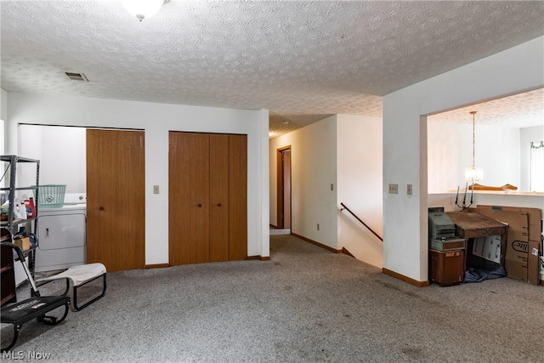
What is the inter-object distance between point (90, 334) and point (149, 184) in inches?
87.3

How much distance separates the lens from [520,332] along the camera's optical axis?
8.06 ft

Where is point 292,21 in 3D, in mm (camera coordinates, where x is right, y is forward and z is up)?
(144, 2072, 1107)

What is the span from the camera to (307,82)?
3396mm

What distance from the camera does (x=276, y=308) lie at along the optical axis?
9.47 ft

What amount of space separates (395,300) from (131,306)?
2.66 m

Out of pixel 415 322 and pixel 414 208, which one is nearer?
pixel 415 322

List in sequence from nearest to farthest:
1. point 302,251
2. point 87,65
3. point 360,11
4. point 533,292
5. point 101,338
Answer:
point 360,11 < point 101,338 < point 87,65 < point 533,292 < point 302,251

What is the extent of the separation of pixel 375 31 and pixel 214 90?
6.78 ft

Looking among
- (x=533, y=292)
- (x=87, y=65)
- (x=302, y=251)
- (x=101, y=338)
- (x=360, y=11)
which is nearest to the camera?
(x=360, y=11)

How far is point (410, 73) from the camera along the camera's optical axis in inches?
124

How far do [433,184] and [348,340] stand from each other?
4.56 m

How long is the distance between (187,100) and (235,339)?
310 cm

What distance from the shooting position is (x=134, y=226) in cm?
420

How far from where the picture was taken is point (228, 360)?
206 centimetres

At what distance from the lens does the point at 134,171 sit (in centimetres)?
420

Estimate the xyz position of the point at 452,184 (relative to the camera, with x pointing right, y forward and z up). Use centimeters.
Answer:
(365, 605, -7)

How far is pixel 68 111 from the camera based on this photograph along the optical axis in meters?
3.91

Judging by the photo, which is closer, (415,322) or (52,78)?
(415,322)

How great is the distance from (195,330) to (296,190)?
446cm

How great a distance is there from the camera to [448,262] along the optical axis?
3.50 m

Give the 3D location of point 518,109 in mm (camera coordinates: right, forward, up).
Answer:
(3846, 4660, 1125)

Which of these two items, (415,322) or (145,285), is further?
(145,285)
